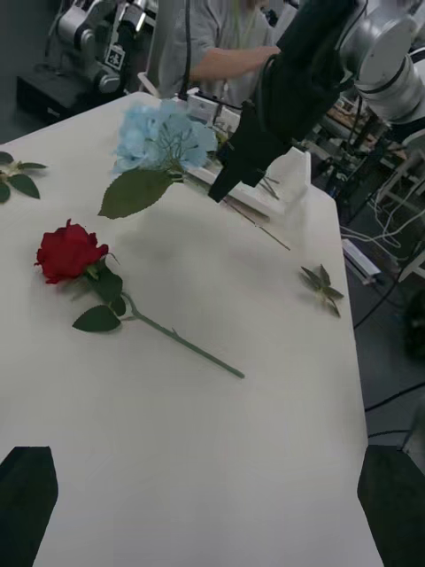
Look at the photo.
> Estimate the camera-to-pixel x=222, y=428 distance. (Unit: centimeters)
The camera is 40.8 cm from pixel x=222, y=428.
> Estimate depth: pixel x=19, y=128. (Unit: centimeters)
That's 206.1 cm.
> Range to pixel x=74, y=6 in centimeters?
The camera is 186.0 cm from pixel x=74, y=6.
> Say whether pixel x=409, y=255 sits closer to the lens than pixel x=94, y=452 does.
No
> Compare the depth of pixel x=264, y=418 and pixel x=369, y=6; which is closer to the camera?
It looks like pixel x=369, y=6 is nearer.
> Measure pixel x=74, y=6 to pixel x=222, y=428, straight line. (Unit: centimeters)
It comes to 233.8 cm.
